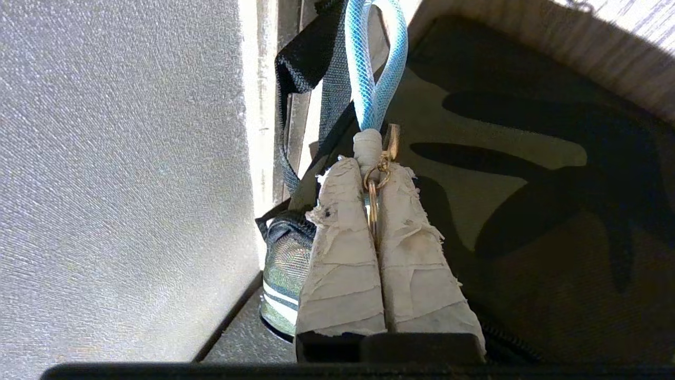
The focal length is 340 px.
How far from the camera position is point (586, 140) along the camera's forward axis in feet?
0.58

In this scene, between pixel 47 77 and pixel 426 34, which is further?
pixel 426 34

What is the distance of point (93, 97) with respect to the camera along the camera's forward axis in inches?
5.75

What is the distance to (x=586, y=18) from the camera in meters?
0.18

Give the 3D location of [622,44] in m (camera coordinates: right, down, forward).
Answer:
(0.150, -0.079, 0.179)

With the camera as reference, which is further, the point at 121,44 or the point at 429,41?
the point at 429,41

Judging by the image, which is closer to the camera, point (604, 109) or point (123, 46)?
point (123, 46)

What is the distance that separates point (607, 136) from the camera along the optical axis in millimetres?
181

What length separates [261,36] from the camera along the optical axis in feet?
0.72

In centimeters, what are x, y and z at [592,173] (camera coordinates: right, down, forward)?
(12.7, -0.9, 16.9)

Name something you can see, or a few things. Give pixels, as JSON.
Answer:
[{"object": "small gold ring", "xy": [375, 176]}]

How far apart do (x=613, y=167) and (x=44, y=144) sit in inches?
10.41

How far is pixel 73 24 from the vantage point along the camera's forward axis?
122 millimetres

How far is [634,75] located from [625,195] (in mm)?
72

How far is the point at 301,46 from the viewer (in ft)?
0.58

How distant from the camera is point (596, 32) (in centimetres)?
18.1

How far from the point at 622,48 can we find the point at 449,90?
0.307 ft
